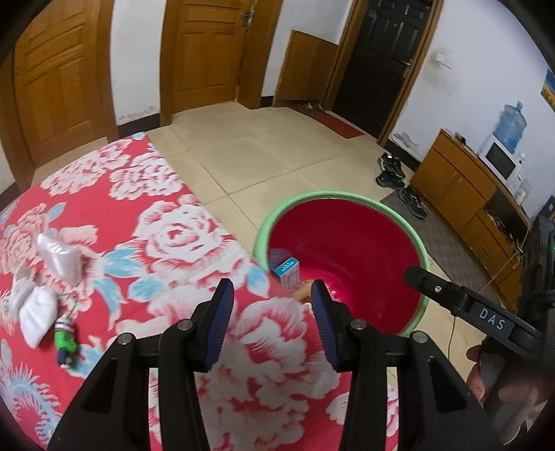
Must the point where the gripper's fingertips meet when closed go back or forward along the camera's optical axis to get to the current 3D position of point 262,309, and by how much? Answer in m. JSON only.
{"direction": "forward", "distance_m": 0.032}

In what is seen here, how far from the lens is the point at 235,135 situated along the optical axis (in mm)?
1433

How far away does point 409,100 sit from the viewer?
1495 millimetres

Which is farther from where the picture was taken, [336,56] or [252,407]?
[336,56]

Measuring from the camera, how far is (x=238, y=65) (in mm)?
1634

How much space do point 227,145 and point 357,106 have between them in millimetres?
1733

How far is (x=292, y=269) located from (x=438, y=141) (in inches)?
58.80

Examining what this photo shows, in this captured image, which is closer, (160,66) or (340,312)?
(340,312)

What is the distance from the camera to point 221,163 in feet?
3.914

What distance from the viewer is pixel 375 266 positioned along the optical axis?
0.365 m

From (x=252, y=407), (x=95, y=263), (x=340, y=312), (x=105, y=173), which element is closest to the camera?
(x=340, y=312)

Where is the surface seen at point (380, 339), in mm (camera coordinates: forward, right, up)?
(65, 40, -41)

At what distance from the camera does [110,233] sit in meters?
0.173

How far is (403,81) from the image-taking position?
1511 millimetres

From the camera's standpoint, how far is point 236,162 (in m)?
1.221

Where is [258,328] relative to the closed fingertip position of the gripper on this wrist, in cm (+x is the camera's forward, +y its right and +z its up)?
(2.1, -1.2, -4.1)

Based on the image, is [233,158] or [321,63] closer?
[233,158]

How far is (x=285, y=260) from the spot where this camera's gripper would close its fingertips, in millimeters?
286

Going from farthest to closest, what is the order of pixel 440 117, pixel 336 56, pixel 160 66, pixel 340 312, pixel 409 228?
1. pixel 336 56
2. pixel 440 117
3. pixel 160 66
4. pixel 409 228
5. pixel 340 312

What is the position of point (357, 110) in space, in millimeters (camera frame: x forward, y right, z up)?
(2108, 977, 1416)

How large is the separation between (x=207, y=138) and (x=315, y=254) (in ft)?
4.194

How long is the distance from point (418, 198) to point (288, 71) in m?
1.679

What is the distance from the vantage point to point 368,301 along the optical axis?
0.388m

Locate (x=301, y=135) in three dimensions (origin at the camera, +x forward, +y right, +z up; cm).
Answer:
(163.4, 21.7, 77.7)

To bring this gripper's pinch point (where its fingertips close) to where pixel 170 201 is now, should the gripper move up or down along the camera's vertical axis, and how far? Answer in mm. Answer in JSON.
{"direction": "up", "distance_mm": 66}

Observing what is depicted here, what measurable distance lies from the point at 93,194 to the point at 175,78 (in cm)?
175.4

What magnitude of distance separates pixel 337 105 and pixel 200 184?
2.153m
